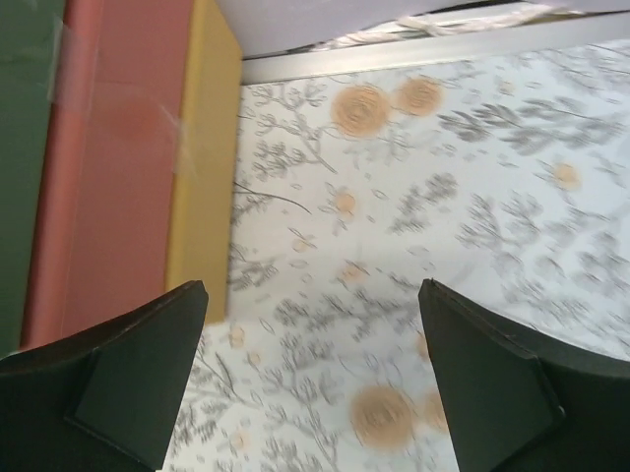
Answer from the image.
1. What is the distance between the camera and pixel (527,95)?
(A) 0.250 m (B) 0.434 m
(A)
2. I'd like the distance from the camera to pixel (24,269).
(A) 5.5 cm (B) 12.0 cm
(B)
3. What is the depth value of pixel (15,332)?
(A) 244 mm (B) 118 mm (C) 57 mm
(B)
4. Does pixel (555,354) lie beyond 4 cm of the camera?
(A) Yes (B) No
(A)
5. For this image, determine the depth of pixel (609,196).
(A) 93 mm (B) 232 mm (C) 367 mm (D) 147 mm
(B)
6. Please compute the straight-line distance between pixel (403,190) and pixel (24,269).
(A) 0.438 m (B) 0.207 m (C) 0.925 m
(B)
